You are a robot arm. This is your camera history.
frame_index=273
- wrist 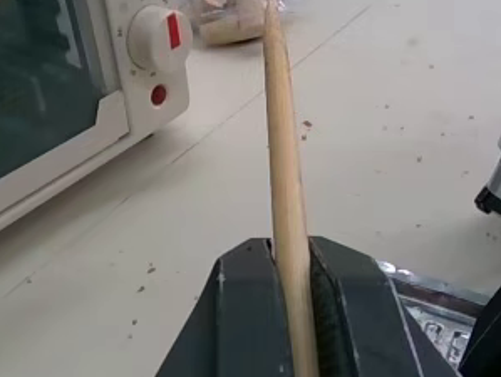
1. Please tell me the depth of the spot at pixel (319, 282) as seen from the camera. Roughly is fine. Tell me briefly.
Estimated at 0.08 meters.
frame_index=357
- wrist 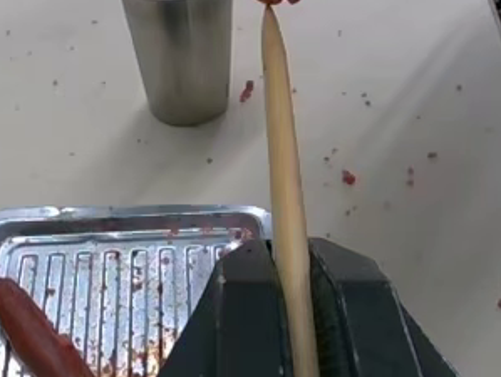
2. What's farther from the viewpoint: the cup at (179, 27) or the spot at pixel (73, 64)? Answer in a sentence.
The spot at pixel (73, 64) sits farther back.
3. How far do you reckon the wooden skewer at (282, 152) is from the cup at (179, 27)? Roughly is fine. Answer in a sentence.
My estimate is 0.21 meters.
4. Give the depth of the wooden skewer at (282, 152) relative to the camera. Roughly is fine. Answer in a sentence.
It's about 0.11 meters away.
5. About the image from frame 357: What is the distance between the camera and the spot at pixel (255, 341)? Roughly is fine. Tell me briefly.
About 0.07 meters from the camera.
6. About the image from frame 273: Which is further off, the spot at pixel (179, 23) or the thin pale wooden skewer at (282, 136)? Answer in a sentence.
The spot at pixel (179, 23) is the farther one.
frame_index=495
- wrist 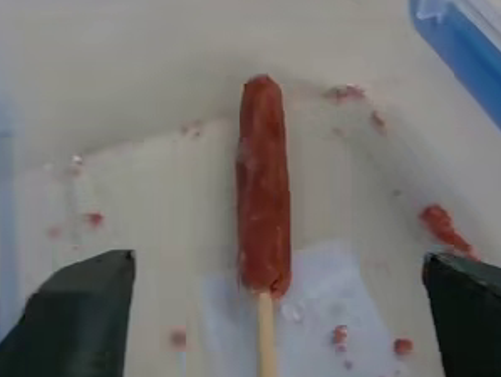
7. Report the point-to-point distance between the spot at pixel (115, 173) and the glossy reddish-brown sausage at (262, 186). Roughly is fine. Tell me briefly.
approx 0.06 meters
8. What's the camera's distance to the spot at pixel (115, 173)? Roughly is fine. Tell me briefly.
About 0.23 meters from the camera.
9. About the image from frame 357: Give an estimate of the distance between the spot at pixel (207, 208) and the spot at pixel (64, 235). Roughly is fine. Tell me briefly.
About 0.07 meters.
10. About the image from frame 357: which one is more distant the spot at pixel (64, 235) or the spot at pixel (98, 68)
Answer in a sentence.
I'd go with the spot at pixel (98, 68).
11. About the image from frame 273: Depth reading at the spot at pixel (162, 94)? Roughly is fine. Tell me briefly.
Approximately 0.41 meters.
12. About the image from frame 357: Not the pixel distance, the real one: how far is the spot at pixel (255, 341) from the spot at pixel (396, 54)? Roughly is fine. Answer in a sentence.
It's about 0.35 meters.
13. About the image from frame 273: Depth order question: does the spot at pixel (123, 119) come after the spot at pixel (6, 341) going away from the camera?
Yes
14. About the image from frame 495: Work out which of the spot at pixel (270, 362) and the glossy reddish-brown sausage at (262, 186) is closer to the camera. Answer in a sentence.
It's the spot at pixel (270, 362).
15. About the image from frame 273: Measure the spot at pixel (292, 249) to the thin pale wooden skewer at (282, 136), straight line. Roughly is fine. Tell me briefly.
roughly 0.03 meters
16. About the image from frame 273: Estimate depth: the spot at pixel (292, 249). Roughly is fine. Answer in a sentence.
That's 0.09 meters.
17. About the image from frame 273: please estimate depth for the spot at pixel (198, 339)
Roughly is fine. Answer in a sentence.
The spot at pixel (198, 339) sits about 0.07 meters away.
